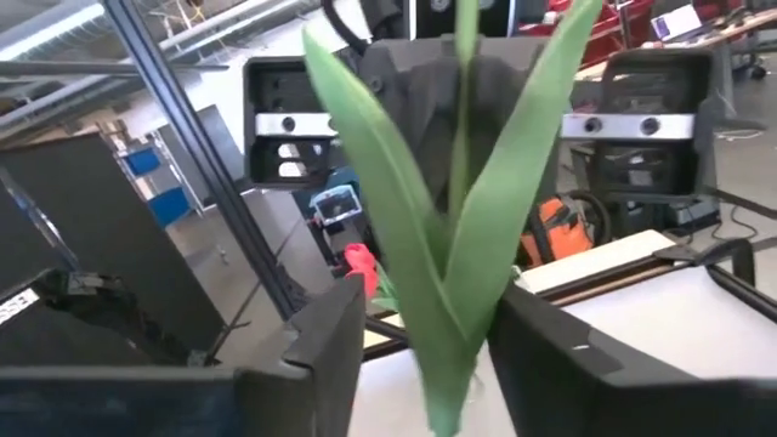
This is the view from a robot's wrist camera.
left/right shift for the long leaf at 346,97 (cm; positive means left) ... +1.9
